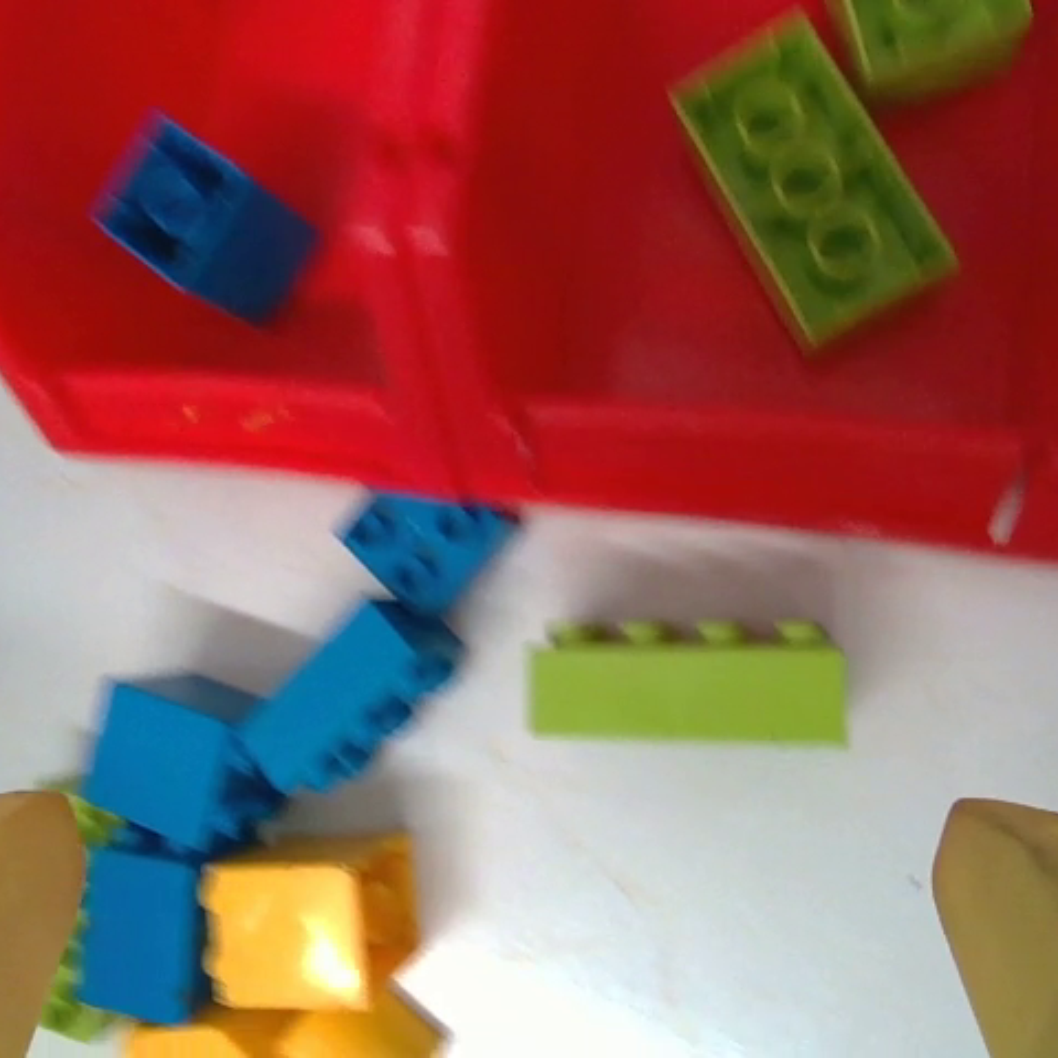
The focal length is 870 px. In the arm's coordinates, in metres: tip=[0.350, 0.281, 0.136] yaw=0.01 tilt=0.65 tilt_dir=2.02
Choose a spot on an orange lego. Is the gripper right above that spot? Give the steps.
Orange lego: pixel (311, 915)
Where the gripper would land: (636, 739)
Offset right in the image ~ -0.073 m
Offset up in the image ~ -0.043 m
Image right, in the arm's axes = (cos(yaw), sin(yaw)) = (cos(0.01), sin(0.01)) = (1.000, 0.010)
Image up, in the arm's axes = (-sin(yaw), cos(yaw)) = (-0.010, 1.000)
Move = offset right * image right + offset up * image up = -0.073 * (1.000, 0.010) + (-0.043) * (-0.010, 1.000) = (-0.073, -0.044) m
Target = tip + move = (0.350, 0.281) + (-0.073, -0.044) = (0.277, 0.237) m
Distance to move = sqrt((-0.073)**2 + (-0.044)**2) = 0.085 m
Lined up (within 0.02 m)? 0.085 >= 0.02, so no
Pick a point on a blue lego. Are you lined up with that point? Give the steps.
Blue lego: pixel (188, 214)
Where the gripper would land: (636, 739)
Offset right in the image ~ -0.107 m
Offset up in the image ~ 0.123 m
Image right, in the arm's axes = (cos(yaw), sin(yaw)) = (cos(0.01), sin(0.01)) = (1.000, 0.010)
Image up, in the arm's axes = (-sin(yaw), cos(yaw)) = (-0.010, 1.000)
Move = offset right * image right + offset up * image up = -0.107 * (1.000, 0.010) + 0.123 * (-0.010, 1.000) = (-0.108, 0.122) m
Target = tip + move = (0.350, 0.281) + (-0.108, 0.122) = (0.242, 0.403) m
Distance to move = sqrt((-0.108)**2 + 0.122**2) = 0.163 m
Lined up (within 0.02 m)? 0.163 >= 0.02, so no
